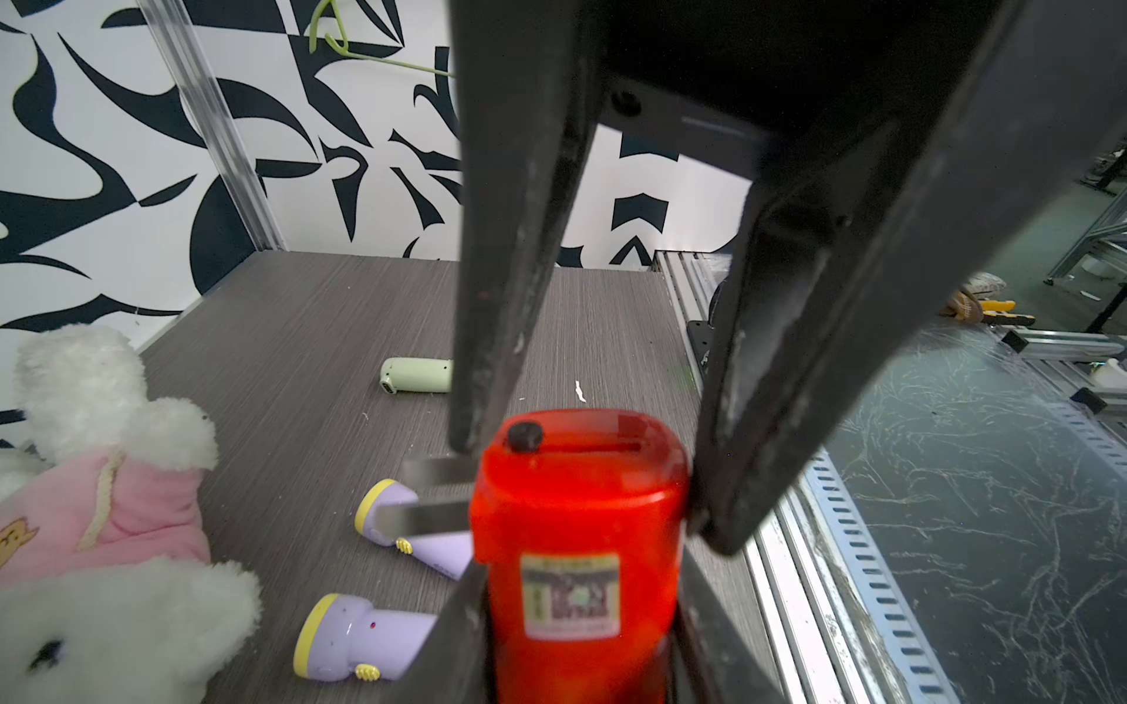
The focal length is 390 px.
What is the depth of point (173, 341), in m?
0.521
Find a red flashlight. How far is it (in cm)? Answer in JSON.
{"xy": [581, 494], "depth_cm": 5.9}
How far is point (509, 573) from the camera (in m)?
0.062
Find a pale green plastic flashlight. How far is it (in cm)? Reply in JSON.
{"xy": [420, 375], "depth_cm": 46.4}
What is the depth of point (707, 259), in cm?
76.8
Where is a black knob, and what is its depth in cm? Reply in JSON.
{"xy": [526, 433], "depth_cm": 7.4}
